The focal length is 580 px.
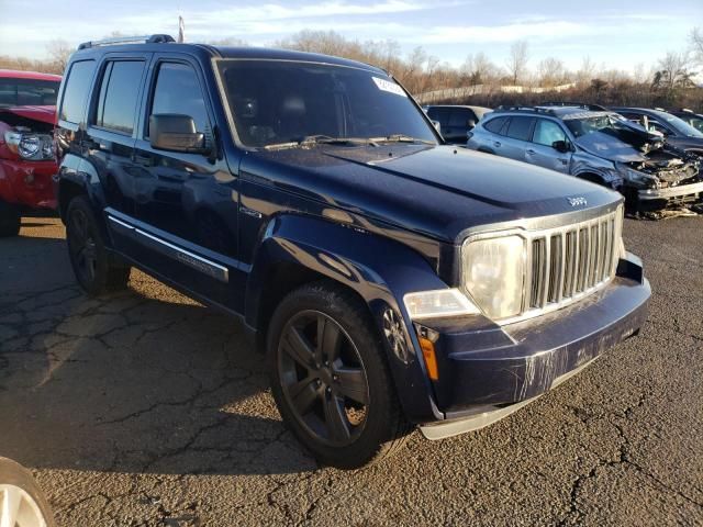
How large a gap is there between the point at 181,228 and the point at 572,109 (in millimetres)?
9123

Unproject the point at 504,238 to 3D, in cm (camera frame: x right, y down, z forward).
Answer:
(64, -10, 240)

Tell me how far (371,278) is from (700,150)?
11.6 meters

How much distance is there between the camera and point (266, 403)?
335 cm

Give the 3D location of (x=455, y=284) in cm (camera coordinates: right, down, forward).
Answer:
(42, 9, 230)

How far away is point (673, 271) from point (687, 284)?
536 millimetres

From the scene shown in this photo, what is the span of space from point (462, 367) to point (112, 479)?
1705 mm

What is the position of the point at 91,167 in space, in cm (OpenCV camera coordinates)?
(-205, -76, 455)

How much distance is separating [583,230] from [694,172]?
8.14 m

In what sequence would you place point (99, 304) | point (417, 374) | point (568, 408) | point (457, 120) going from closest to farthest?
1. point (417, 374)
2. point (568, 408)
3. point (99, 304)
4. point (457, 120)

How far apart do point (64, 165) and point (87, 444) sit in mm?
2936

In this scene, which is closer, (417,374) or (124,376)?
(417,374)

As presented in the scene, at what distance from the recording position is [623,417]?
10.6 feet

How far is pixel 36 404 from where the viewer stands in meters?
3.31

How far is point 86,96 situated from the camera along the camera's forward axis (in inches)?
186

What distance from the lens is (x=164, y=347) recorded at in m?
4.06

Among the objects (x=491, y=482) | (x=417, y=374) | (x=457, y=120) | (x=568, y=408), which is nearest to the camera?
(x=417, y=374)

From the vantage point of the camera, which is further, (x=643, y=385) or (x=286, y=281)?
(x=643, y=385)

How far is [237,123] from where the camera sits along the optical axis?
3.25 metres

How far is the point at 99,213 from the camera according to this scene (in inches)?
180

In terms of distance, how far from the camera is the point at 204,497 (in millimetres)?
2545

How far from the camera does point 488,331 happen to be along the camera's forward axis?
2262mm

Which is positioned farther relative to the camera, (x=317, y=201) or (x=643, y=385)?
(x=643, y=385)
